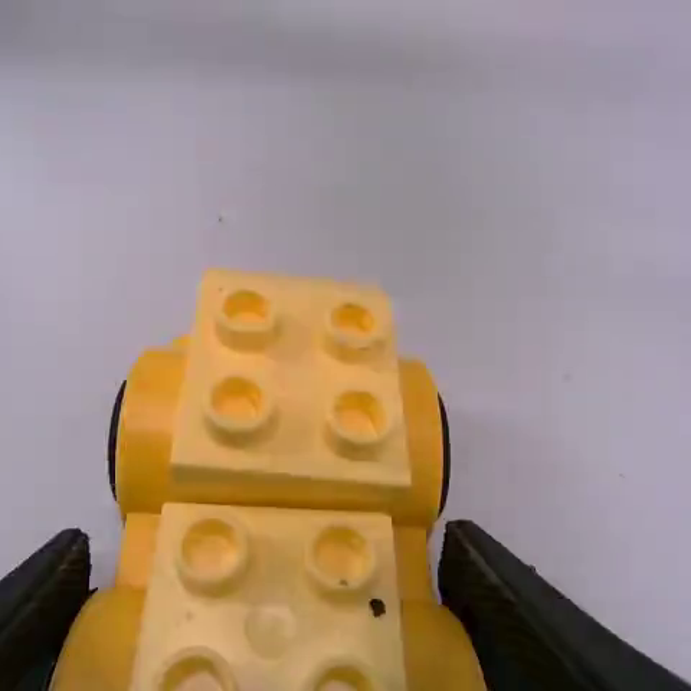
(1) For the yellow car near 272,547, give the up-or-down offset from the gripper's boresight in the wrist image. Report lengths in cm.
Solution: 1.7 centimetres up.
